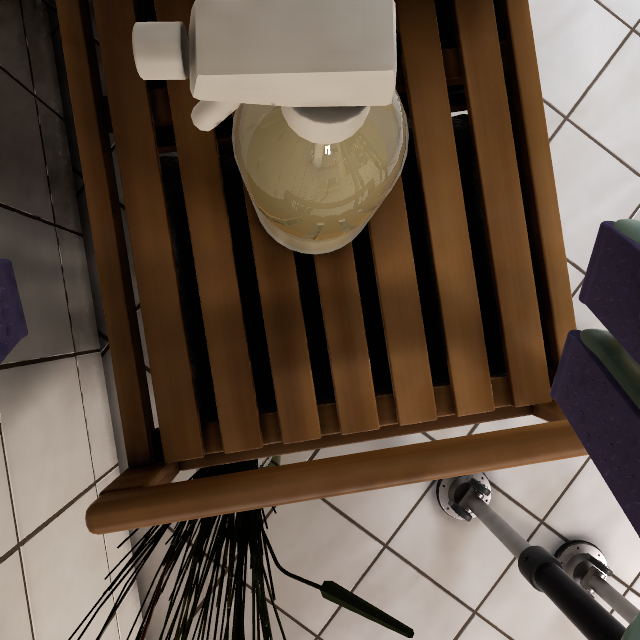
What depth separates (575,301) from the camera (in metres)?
1.075

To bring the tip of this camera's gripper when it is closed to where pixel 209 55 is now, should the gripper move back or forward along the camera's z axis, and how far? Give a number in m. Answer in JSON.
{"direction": "forward", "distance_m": 0.039}

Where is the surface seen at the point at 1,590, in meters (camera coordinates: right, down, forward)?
(-0.336, 0.285, 0.626)

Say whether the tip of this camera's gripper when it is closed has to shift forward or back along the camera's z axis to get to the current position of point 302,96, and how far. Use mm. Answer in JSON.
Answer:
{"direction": "forward", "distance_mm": 56}

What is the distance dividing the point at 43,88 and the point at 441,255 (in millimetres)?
837

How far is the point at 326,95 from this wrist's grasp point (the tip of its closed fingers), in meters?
0.087

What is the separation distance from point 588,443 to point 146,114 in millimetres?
363

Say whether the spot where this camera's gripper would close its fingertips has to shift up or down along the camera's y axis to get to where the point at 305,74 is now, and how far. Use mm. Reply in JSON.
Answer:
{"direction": "up", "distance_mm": 67}

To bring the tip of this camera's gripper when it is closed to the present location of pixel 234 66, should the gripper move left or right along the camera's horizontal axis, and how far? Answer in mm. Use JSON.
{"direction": "left", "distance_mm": 20}

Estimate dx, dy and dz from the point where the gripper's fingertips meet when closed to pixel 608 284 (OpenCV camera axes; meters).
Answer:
(0.061, -0.004, -0.012)

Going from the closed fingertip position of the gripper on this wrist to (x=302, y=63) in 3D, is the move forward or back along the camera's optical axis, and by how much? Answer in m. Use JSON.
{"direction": "forward", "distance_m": 0.039}

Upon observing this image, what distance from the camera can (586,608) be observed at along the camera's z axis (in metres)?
0.602

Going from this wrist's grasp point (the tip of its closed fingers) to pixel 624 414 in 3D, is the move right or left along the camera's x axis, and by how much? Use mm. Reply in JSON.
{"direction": "right", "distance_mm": 61}

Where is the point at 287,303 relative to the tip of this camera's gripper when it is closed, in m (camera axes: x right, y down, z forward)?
(-0.018, -0.008, 0.272)

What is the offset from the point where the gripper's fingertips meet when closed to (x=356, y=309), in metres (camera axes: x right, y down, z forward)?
(0.029, -0.004, 0.274)

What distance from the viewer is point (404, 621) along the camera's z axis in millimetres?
1067

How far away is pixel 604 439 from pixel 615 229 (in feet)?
0.137

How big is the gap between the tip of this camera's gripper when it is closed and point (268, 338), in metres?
0.274

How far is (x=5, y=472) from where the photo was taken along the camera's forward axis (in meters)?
0.669

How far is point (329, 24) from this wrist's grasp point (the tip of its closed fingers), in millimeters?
90
